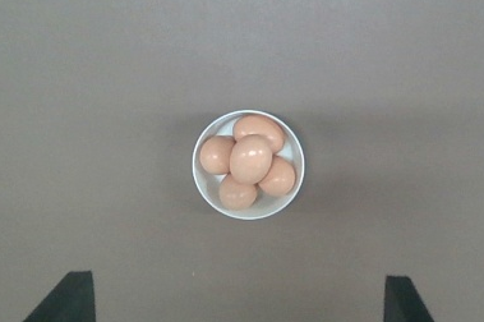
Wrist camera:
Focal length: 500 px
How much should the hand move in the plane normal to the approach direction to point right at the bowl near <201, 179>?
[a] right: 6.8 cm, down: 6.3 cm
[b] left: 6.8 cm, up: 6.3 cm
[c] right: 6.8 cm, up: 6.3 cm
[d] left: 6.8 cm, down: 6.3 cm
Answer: d
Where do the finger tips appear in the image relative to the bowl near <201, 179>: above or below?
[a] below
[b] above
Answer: a
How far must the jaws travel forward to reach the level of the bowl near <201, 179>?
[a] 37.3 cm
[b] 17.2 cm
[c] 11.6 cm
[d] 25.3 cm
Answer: a
